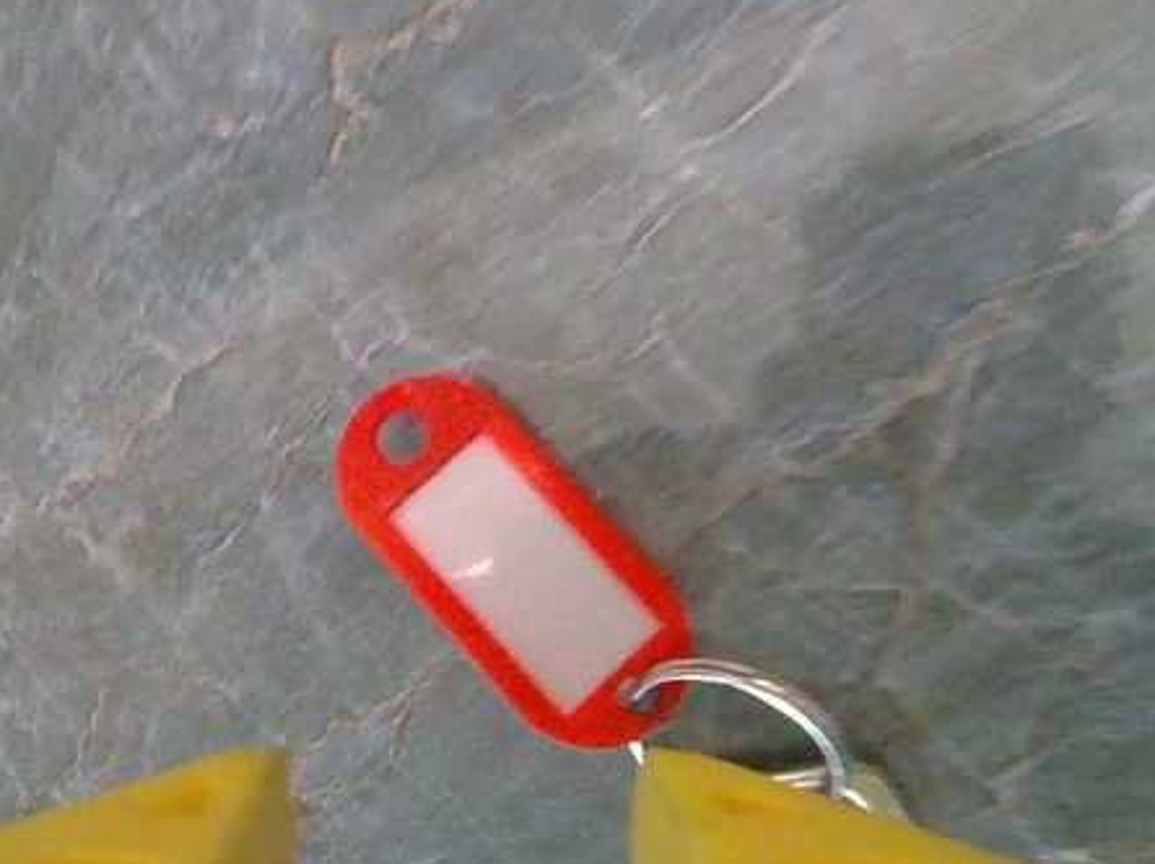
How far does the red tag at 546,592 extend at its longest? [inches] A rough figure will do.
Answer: About 2 inches, I think.
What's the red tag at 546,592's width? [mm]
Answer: That'd be about 22 millimetres.
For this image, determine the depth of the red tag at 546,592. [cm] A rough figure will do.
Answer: It's roughly 11 centimetres from the lens.
